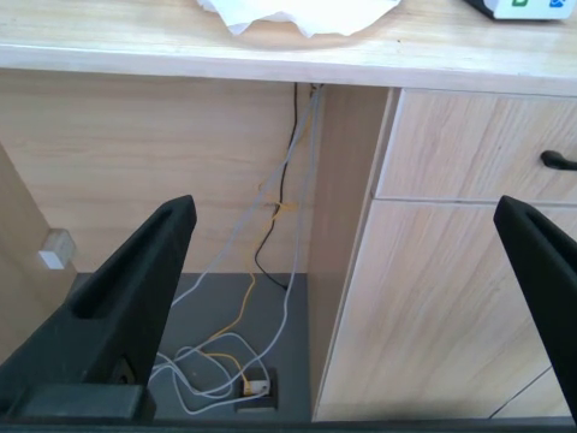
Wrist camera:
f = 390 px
Which has the larger distance to the camera, the spot at 500,156 or the spot at 462,409? Reply in plain English.
The spot at 462,409 is deeper.

What is the distance between the camera and the spot at 564,71, in cm? Reply in plain English.
Roughly 33.6 cm from the viewpoint.

What depth would a depth sensor at the camera report for the cabinet fronts near 476,301, in cm? Reply in plain English.
About 56.6 cm.

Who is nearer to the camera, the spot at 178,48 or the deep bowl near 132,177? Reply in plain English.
I can't see the deep bowl here.

